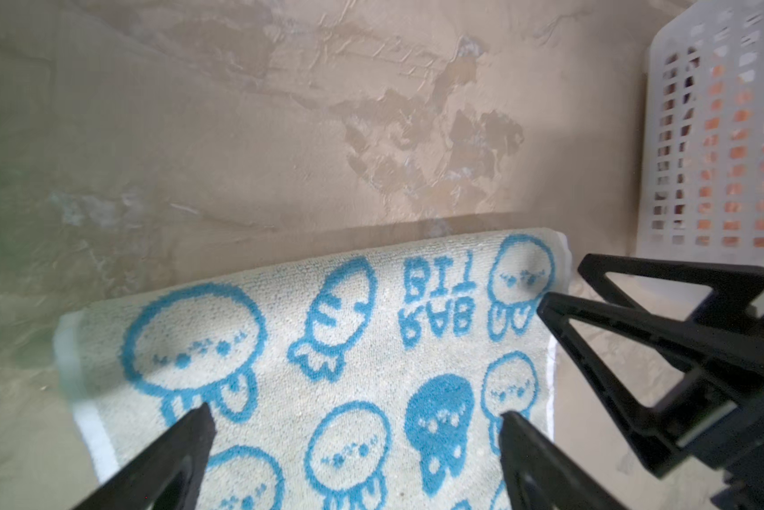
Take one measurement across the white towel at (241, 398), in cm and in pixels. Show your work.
Physical size ≈ 28.7 cm
Opposite edges: (73, 409), (553, 379)
Size in pixels = √((553 − 73)² + (409 − 379)²) = 481 px
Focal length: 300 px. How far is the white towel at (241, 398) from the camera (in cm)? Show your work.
Distance = focal length × physical size / size in pixels = 300 × 28.7 / 481 = 17.9 cm
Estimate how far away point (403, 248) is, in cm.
16.9
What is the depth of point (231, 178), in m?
0.134
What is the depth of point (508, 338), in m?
0.209
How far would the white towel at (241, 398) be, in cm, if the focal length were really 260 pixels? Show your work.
Distance = focal length × physical size / size in pixels = 260 × 28.7 / 481 = 15.5 cm
